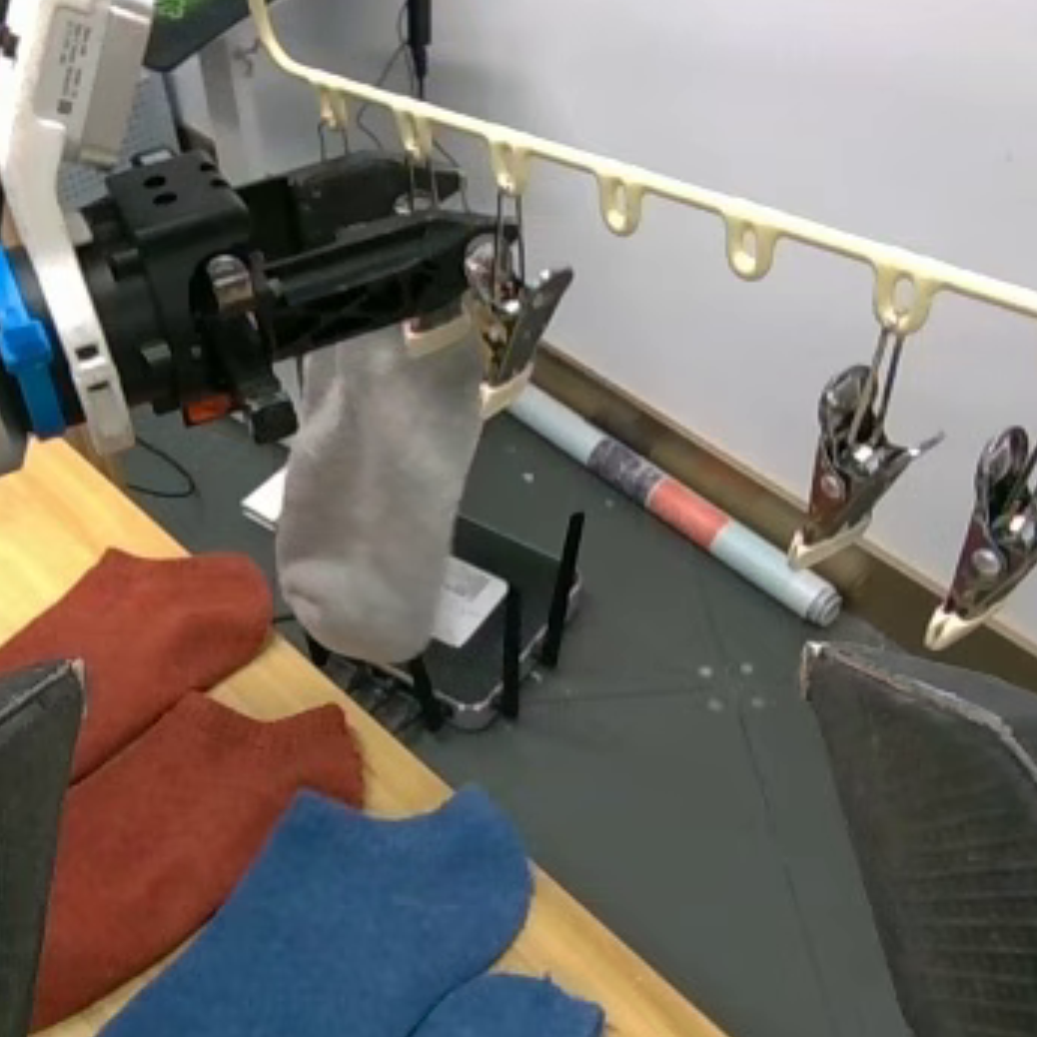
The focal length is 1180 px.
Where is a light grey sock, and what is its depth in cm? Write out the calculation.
Pixel: (370, 493)
Opposite edges: (287, 463), (460, 497)
Apparent size = √((460 - 287)² + (497 - 463)²) = 176 px
Physical size ≈ 6.2 cm
Distance from the camera = focal length × physical size / apparent size = 1180 × 6.2 / 176 = 41.6 cm
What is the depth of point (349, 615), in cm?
44.5
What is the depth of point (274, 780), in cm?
44.2
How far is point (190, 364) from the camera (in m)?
0.297
